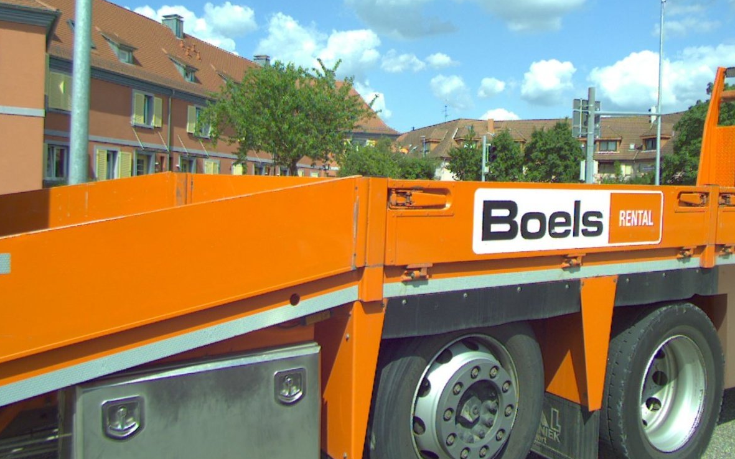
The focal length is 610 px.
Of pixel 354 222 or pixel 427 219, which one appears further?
pixel 427 219

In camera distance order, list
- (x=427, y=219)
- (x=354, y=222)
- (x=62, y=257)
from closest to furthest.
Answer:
(x=354, y=222)
(x=427, y=219)
(x=62, y=257)

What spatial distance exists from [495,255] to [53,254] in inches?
86.6

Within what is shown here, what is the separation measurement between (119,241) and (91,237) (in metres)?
0.49

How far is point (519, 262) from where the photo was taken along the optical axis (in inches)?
103

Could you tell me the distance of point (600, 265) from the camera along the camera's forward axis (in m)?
2.98

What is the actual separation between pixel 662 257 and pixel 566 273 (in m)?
0.75

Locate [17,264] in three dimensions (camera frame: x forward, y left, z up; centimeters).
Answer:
(290, 169, -15)

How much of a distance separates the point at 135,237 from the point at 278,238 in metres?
2.25

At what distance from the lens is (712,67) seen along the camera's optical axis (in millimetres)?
7634

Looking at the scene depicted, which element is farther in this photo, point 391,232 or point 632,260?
point 632,260

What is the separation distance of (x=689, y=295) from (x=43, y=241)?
12.7ft

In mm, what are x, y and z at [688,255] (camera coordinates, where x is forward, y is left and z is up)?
(3477, -1772, -131)

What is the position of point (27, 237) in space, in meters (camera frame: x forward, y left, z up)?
(3.69, 2.09, -0.05)

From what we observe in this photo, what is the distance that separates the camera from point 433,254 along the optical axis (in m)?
2.34

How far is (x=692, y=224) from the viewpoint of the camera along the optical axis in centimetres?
331

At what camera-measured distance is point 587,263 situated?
115 inches

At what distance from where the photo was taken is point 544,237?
2.66m

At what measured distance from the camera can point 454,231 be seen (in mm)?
2380

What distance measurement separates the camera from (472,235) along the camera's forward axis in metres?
2.41

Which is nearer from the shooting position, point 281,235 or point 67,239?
point 281,235

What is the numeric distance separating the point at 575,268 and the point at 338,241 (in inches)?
52.4

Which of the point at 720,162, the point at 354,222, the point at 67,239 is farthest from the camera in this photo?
the point at 720,162
